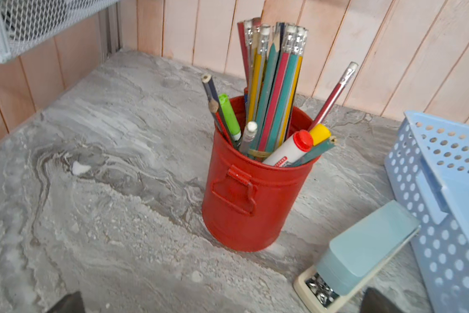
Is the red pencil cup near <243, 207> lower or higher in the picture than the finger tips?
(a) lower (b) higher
(b) higher
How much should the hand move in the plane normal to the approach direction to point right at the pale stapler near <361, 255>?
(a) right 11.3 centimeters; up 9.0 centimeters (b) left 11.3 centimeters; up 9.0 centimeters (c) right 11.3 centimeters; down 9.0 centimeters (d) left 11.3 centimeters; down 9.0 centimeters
(c) right 11.3 centimeters; down 9.0 centimeters
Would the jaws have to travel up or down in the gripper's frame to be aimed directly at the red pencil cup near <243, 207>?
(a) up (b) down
(b) down
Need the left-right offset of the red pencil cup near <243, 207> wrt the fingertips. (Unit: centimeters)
Right 2.0 centimeters
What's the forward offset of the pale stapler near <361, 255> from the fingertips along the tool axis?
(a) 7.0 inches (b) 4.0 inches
(b) 4.0 inches
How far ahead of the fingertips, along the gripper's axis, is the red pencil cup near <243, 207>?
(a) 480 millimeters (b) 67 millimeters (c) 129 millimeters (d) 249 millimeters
(c) 129 millimeters
